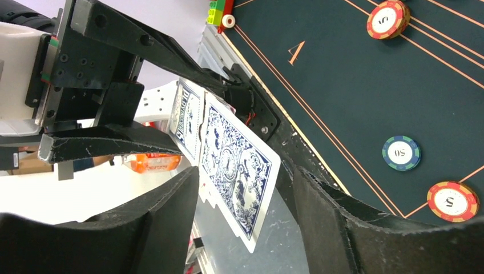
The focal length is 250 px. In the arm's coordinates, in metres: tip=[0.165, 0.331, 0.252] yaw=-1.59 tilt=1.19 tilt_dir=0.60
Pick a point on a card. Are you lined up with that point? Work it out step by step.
Card: pixel (185, 122)
Where the gripper would land if it went straight down: (243, 184)
Gap right in the picture ≈ -0.075 m
Gap up in the picture ≈ 0.045 m
Picture right, in the arm's axes = (cos(yaw), sin(yaw)) = (cos(-1.59), sin(-1.59)) = (-0.019, -1.000)
Picture up, in the arm's axes = (-sin(yaw), cos(yaw)) = (1.000, -0.019)
Move = gap right × picture right + gap up × picture up = -0.075 × (-0.019, -1.000) + 0.045 × (1.000, -0.019) = (0.046, 0.074) m
New position = tip + move = (0.165, 0.331) + (0.046, 0.074) = (0.211, 0.405) m
Length of the move = √(0.046² + 0.074²) = 0.087 m
Lined up (within 0.02 m)? 0.087 ≥ 0.02, so no
